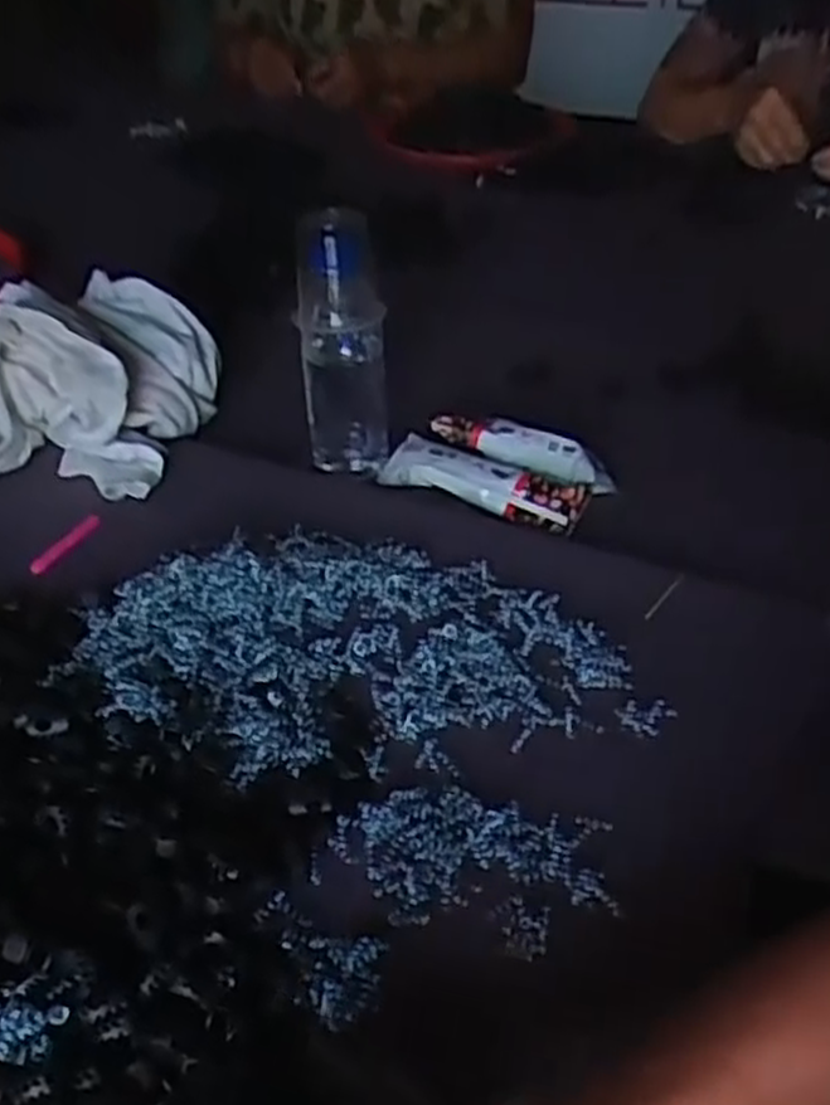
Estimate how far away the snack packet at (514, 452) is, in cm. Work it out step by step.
Endpoints: (431, 420), (615, 486)
Physical size ≈ 14.4 cm
Size in the image = √((615 − 431)² + (486 − 420)²) = 195 px
Focal length ≈ 1010 px
Distance from the camera = focal length × physical size ÷ size in the image = 1010 × 14.4 ÷ 195 = 74.6 cm
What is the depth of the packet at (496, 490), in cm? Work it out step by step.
Endpoints: (388, 457), (582, 512)
Physical size ≈ 14.5 cm
Size in the image = √((582 − 388)² + (512 − 457)²) = 202 px
Distance from the camera = focal length × physical size ÷ size in the image = 1010 × 14.5 ÷ 202 = 72.5 cm
